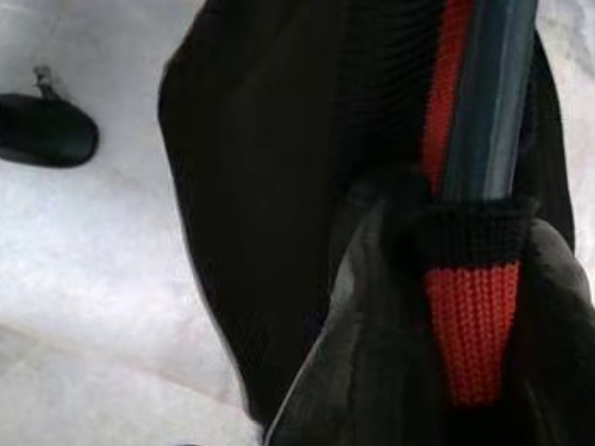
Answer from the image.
Identify the one closer to the camera: point [528, 419] or point [355, 77]. -> point [528, 419]
What is the distance between the camera and point [506, 102] in inches? Just the number. -> 2.7
Based on this photo, what's the distance between point [506, 102] and point [355, 77] in inches? Just the number. -> 1.1
What is the distance between the camera and point [429, 185] in inches? Just the number. -> 2.9
